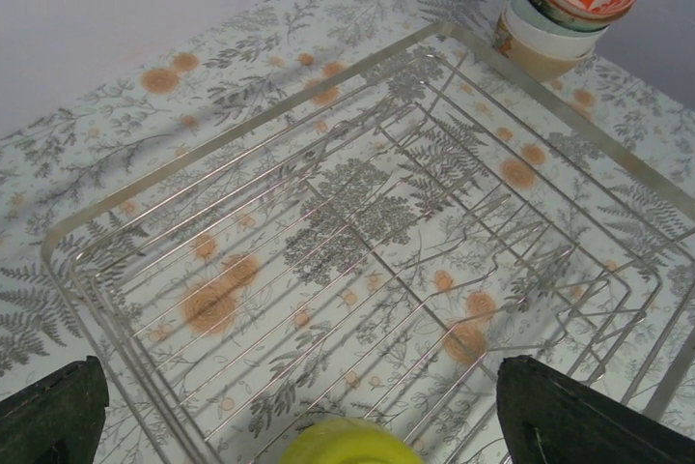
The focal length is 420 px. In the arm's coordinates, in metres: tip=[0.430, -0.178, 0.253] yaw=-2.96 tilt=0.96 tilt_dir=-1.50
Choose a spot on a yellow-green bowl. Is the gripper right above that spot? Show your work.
Yellow-green bowl: at (345, 440)
Spot straight below the gripper: (252, 442)
Error right in the image ≈ 0.052 m
Error up in the image ≈ -0.003 m
Image right, in the arm's axes = (cos(yaw), sin(yaw)) = (cos(-2.96), sin(-2.96)) = (-0.984, -0.181)
Image up, in the arm's axes = (-sin(yaw), cos(yaw)) = (0.181, -0.984)
Move = error right × image right + error up × image up = 0.052 × (-0.984, -0.181) + (-0.003) × (0.181, -0.984) = (-0.052, -0.006) m
Goal = tip + move = (0.430, -0.178) + (-0.052, -0.006) = (0.378, -0.184) m
Length of the move = √((-0.052)² + (-0.006)²) = 0.052 m
Lined up (within 0.02 m)? 0.052 ≥ 0.02, so no
